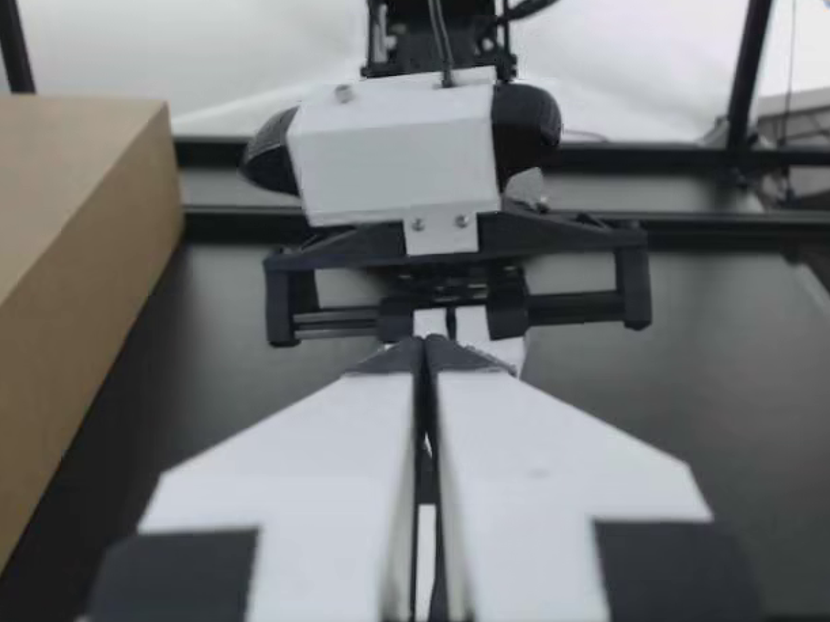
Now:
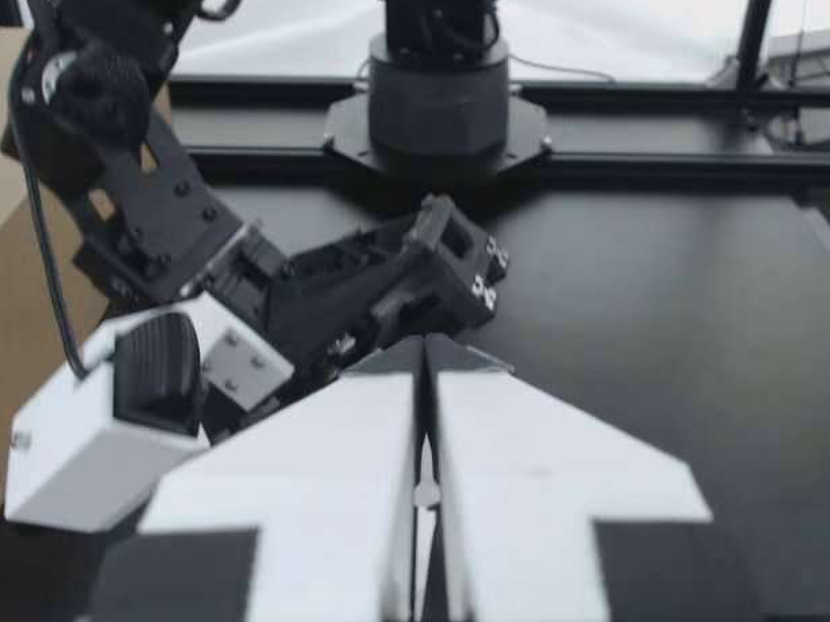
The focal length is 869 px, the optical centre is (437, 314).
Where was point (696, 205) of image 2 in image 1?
[689, 262]
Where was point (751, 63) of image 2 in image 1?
[741, 123]
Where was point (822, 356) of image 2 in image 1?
[815, 410]
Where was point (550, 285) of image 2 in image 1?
[548, 342]
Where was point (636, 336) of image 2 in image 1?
[632, 391]
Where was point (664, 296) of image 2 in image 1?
[660, 352]
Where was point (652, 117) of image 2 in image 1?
[646, 176]
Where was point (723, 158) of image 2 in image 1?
[714, 216]
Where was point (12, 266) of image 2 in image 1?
[26, 327]
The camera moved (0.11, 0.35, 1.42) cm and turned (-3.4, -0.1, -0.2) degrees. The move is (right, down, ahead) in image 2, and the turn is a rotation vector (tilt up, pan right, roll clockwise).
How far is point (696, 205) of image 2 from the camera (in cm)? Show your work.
Match in image 1: (689, 262)
Lens distortion: small
Corrected for the turn = (689, 262) rotated by (3.4, 0.1, 0.2) degrees = (692, 211)
Disparity in y = 211 - 205 = 6 px, too small to triangulate
Depth ≈ 72.4 cm
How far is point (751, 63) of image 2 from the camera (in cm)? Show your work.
Match in image 1: (741, 123)
Lens distortion: small
Corrected for the turn = (741, 123) rotated by (3.4, 0.1, 0.2) degrees = (748, 69)
Disparity in y = 69 - 63 = 6 px, too small to triangulate
Depth ≈ 87.4 cm
